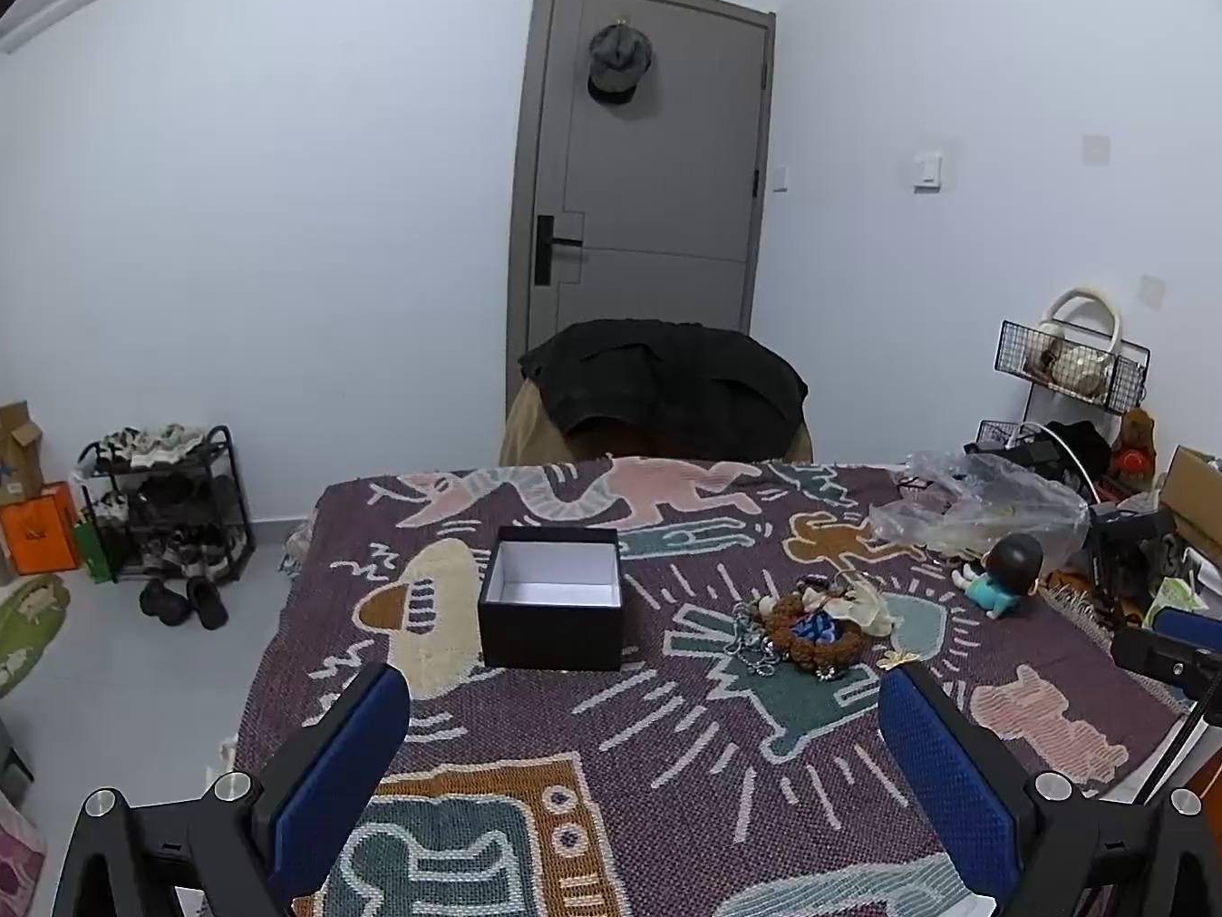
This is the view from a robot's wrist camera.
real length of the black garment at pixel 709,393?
488 millimeters.
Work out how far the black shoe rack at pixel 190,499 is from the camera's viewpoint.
1410 millimeters.
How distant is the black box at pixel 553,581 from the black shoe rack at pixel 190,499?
1688 millimeters.
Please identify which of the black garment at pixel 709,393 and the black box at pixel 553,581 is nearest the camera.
The black box.
